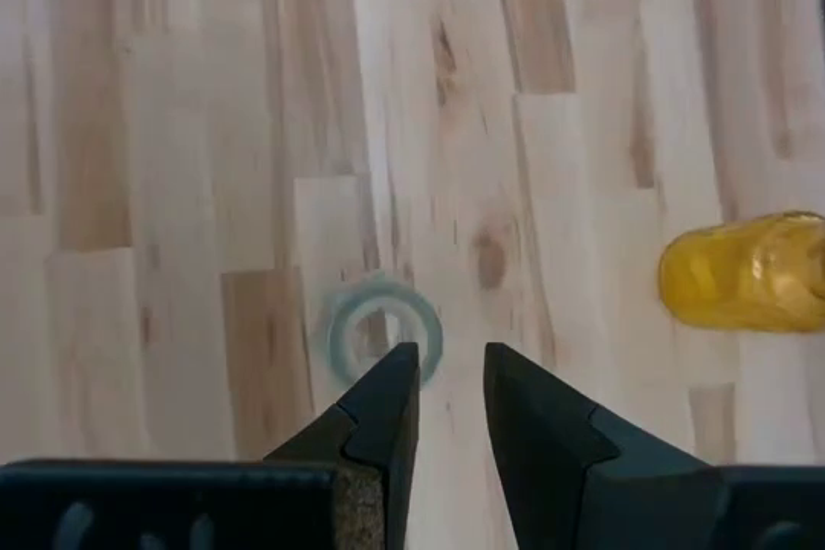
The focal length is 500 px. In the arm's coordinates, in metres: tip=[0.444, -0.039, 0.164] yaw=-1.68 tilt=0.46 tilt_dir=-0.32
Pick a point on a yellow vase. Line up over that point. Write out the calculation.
Yellow vase: pixel (773, 272)
Where the gripper would land: (400, 344)
Gap right in the picture ~ 0.169 m
Gap up in the picture ~ 0.034 m
Picture right, in the arm's axes = (cos(yaw), sin(yaw)) = (cos(-1.68), sin(-1.68)) = (-0.109, -0.994)
Picture up, in the arm's axes = (-sin(yaw), cos(yaw)) = (0.994, -0.109)
Move = gap right * picture right + gap up * picture up = 0.169 * (-0.109, -0.994) + 0.034 * (0.994, -0.109) = (0.015, -0.172) m
Target = tip + move = (0.444, -0.039) + (0.015, -0.172) = (0.459, -0.211) m
Distance to move = sqrt(0.015**2 + (-0.172)**2) = 0.173 m
Lined up before the move (within 0.02 m)? 0.173 >= 0.02, so no
